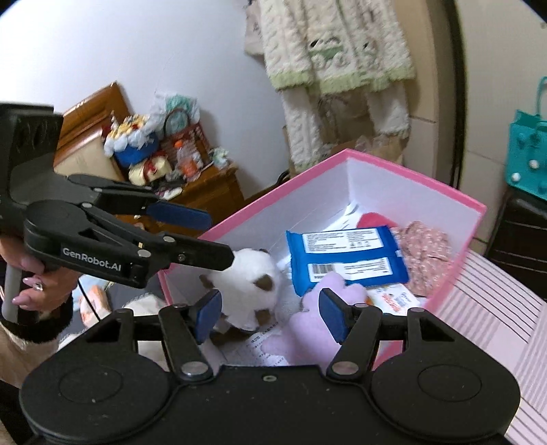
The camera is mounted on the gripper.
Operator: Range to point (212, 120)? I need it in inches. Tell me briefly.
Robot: Point (212, 120) appears at a camera distance of 47 in.
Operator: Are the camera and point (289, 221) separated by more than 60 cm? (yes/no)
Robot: No
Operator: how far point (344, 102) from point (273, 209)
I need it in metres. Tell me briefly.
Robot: The direct distance between point (344, 102) and point (273, 209) works out to 1.09 m.
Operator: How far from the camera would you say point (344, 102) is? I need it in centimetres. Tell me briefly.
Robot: The distance between the lens and point (344, 102) is 110 cm.
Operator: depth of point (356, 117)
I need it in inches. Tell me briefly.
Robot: From the viewpoint of this photo, point (356, 117) is 45 in away.
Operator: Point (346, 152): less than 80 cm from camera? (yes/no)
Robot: Yes
